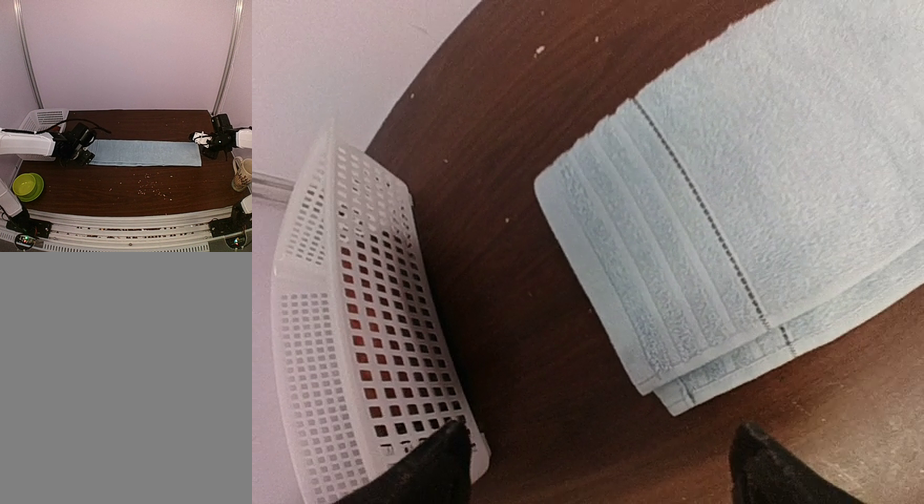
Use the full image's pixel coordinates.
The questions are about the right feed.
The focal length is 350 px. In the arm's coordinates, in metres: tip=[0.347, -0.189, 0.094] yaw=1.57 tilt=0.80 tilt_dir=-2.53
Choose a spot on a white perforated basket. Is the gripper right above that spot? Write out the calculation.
White perforated basket: pixel (347, 347)
Going straight down, the gripper lands at: (683, 399)
Offset right in the image: about -0.144 m
Offset up in the image: about 0.019 m
Image right, in the arm's axes = (cos(yaw), sin(yaw)) = (cos(1.57), sin(1.57)) = (0.001, 1.000)
Image up, in the arm's axes = (-sin(yaw), cos(yaw)) = (-1.000, 0.001)
Move = offset right * image right + offset up * image up = -0.144 * (0.001, 1.000) + 0.019 * (-1.000, 0.001) = (-0.019, -0.144) m
New position = tip + move = (0.347, -0.189) + (-0.019, -0.144) = (0.328, -0.333) m
Distance to move = sqrt((-0.019)^2 + (-0.144)^2) = 0.145 m
Lined up (within 0.02 m)? 0.145 >= 0.02, so no
